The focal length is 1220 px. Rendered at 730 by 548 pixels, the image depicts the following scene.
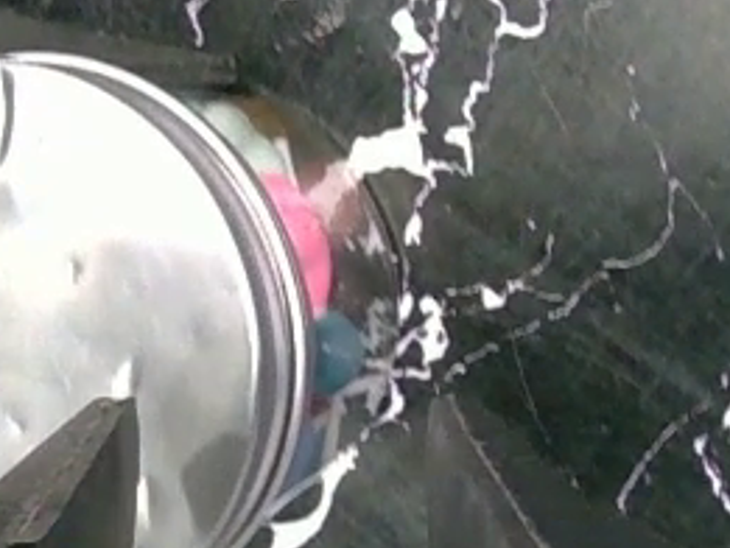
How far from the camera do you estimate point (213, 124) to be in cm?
16.6

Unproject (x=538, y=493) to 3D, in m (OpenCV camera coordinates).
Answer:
(0.015, 0.019, 0.109)

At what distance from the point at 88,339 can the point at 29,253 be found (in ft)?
0.048

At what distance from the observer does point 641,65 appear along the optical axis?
0.201 meters

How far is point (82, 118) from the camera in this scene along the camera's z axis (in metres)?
0.161

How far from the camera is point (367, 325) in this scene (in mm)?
216

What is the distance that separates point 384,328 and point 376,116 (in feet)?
0.124

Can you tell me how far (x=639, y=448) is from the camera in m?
0.208

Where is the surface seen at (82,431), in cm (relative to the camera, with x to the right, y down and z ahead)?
(-3.1, 1.7, 13.0)

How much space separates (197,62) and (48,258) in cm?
6.4

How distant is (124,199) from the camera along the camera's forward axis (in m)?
0.160

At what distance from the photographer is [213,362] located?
0.158m

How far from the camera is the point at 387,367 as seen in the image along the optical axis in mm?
221

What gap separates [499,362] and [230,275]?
0.073m

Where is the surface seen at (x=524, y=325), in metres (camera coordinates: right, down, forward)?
(0.027, 0.009, 0.212)

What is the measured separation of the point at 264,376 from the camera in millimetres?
158

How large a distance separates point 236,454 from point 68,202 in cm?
4.1
